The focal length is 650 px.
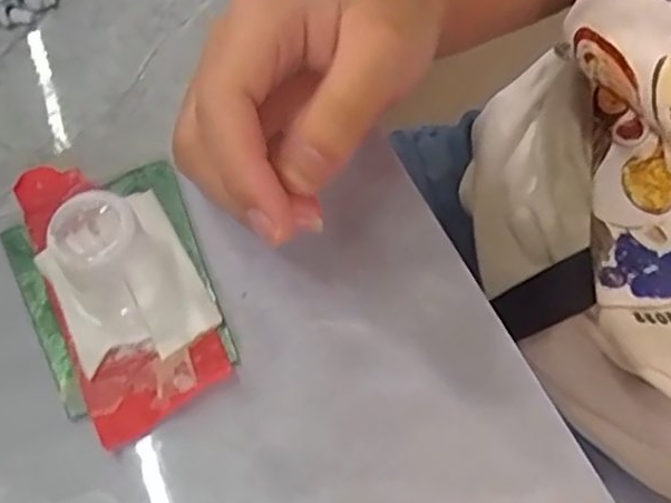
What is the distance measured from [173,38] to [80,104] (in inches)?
2.07

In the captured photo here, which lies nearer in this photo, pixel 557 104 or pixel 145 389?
pixel 145 389

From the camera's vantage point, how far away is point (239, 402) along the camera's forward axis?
0.689 feet

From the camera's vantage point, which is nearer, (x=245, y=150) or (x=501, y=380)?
(x=245, y=150)

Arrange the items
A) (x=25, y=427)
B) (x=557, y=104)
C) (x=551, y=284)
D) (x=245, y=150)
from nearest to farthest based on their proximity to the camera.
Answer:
1. (x=245, y=150)
2. (x=25, y=427)
3. (x=551, y=284)
4. (x=557, y=104)

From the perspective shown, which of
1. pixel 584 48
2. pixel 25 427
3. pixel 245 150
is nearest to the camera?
pixel 245 150

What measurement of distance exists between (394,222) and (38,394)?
0.136 m

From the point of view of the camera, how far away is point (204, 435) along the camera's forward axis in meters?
0.204

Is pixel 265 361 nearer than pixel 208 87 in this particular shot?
No

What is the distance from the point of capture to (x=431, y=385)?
0.705 ft

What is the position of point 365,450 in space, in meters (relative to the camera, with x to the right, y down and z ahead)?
(0.008, 0.060, 0.206)

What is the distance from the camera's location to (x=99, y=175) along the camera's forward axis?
24.5 cm

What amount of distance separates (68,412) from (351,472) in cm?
9.1

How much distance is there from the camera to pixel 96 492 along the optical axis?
0.197 m

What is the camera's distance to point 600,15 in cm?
26.7

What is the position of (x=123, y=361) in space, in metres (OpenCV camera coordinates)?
(-0.070, 0.036, 0.210)

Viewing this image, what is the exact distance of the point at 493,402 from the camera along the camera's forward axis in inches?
8.34

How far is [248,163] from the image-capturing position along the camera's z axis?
0.591 ft

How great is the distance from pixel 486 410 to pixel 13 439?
14.9 centimetres

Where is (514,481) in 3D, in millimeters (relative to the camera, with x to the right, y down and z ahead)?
(51, 67, 203)

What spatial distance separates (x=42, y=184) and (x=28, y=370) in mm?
71

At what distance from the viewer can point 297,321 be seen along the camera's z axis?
22.5 cm
